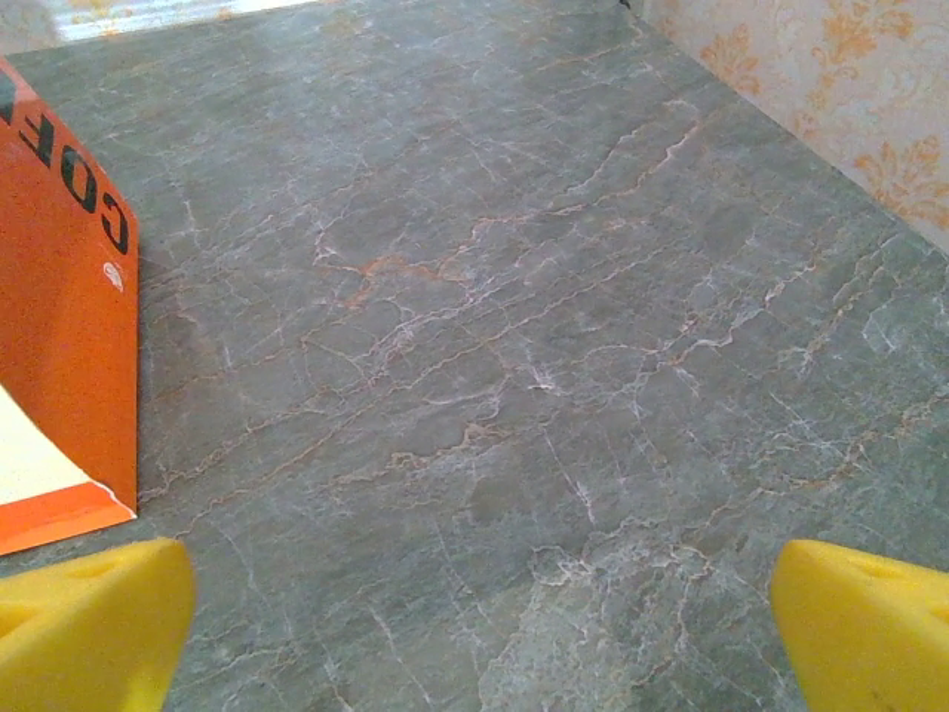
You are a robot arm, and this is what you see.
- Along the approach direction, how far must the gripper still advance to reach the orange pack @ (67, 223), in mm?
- 103 mm
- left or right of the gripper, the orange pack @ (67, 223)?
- left
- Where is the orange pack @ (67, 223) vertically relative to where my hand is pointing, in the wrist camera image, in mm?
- up: 32 mm
